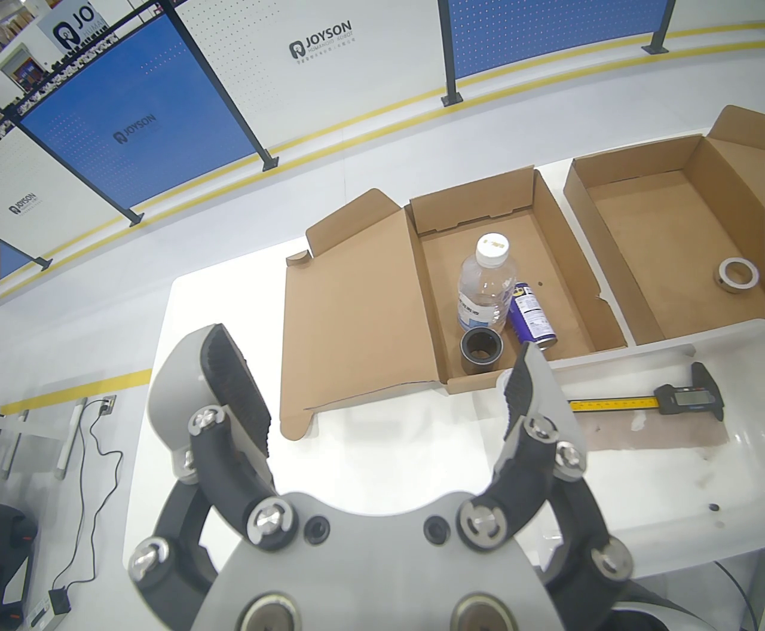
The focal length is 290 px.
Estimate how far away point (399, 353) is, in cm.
39.3
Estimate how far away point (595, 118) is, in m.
1.595
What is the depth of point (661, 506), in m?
0.291
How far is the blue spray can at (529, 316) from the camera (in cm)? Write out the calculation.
True size ≈ 4.3 cm
Edges: (512, 326), (542, 310)
Size in the image = √((542 − 512)² + (326 − 310)²) = 34 px
Depth = focal length × true size ÷ size in the image = 290 × 4.3 ÷ 34 = 36.7 cm
